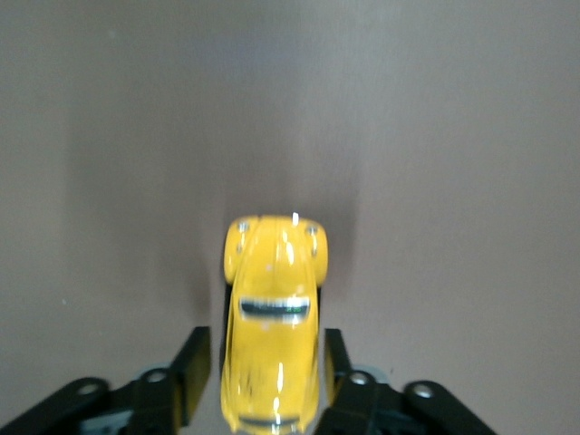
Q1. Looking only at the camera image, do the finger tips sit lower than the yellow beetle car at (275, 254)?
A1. yes

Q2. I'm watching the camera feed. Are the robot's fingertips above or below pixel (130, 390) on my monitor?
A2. above

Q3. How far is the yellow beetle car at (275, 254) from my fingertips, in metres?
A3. 0.051 metres

